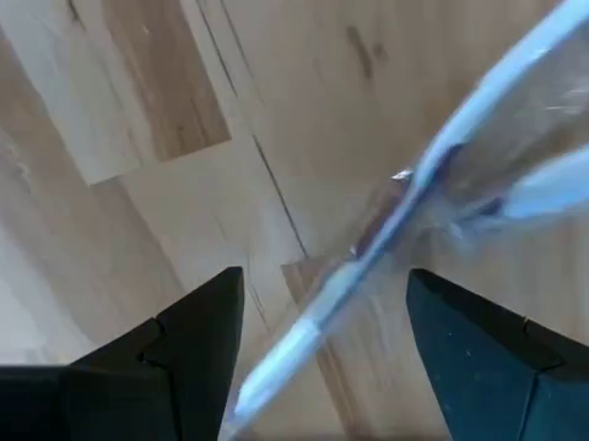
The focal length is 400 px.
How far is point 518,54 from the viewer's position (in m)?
0.103

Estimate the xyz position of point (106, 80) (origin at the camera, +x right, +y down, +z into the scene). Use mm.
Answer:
(-51, -38, 107)

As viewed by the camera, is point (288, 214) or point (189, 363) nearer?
point (189, 363)

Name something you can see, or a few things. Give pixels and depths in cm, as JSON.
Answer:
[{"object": "wrapped toothbrush", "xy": [409, 233], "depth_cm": 12.2}]

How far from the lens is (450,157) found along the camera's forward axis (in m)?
0.112

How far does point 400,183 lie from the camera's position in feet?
0.382

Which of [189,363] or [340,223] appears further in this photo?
[340,223]

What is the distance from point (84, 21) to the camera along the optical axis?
10.2 centimetres

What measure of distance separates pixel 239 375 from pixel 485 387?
0.314ft

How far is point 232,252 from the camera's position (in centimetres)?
12.6

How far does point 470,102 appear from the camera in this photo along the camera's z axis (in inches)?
4.14

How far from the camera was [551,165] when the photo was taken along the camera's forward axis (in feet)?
0.367

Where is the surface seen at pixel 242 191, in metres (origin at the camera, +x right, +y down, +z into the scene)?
(-0.016, -0.009, 0.119)

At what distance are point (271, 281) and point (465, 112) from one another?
7.6 centimetres

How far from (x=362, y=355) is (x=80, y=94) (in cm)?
12.2

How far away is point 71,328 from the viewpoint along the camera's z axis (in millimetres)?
139

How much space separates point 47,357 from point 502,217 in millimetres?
164

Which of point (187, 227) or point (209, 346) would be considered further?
point (187, 227)
